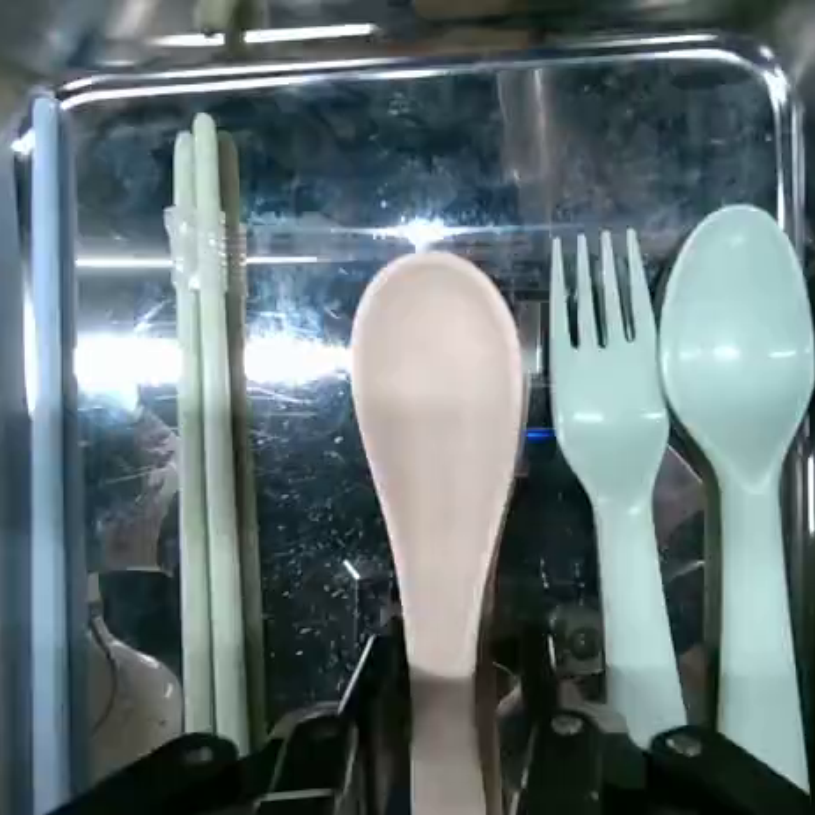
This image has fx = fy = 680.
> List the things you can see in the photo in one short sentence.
A shiny metal tray holds a blue stick, a pair of pale green chopsticks, a pinkish spoon, a mint green fork and a mint green spoon, with black gripper parts at the bottom.
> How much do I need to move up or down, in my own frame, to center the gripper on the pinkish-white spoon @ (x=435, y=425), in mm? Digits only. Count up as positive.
+56
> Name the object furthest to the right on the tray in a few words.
A mint green spoon
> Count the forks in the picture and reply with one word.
One
